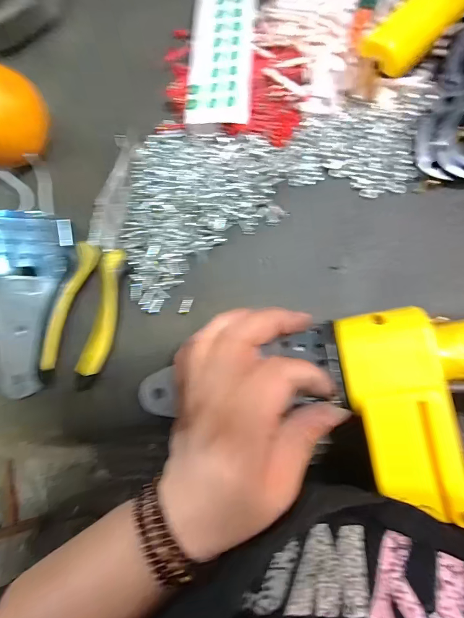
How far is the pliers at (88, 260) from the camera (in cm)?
26.1
